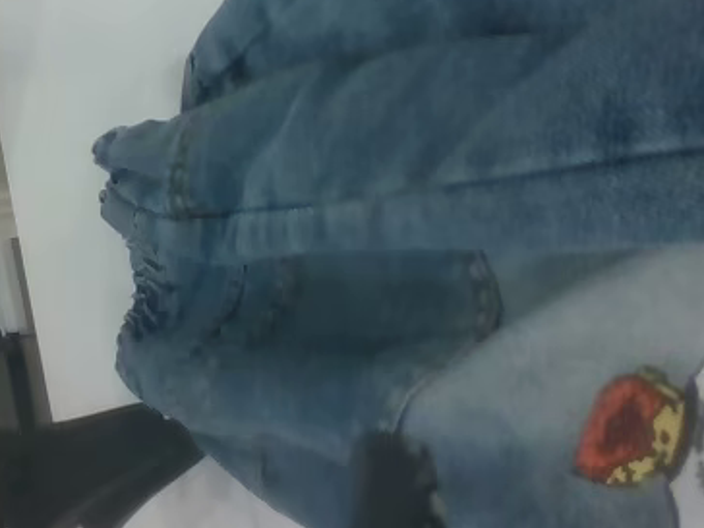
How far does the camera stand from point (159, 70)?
526 mm

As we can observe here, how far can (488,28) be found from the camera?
287mm

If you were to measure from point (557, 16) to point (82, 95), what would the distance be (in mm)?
438

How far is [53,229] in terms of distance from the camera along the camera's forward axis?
2.594ft

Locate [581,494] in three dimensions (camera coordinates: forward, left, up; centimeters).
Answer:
(23.5, -4.3, -4.4)

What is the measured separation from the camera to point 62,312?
2.686ft

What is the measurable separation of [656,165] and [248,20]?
22.4 cm

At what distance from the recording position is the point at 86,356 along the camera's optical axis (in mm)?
774

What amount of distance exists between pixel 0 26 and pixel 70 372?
0.251 meters

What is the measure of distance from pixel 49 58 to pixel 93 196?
9.8cm

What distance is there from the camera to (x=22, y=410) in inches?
57.74

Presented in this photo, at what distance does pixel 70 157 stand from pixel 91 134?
2.26 inches

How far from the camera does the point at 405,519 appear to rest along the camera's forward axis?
106mm

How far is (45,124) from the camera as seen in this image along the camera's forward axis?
0.747 m

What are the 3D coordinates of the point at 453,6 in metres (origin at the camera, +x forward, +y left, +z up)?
(0.296, -0.025, 0.065)

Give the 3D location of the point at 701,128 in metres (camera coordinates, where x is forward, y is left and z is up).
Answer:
(0.194, -0.055, 0.022)

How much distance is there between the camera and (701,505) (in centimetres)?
21.4
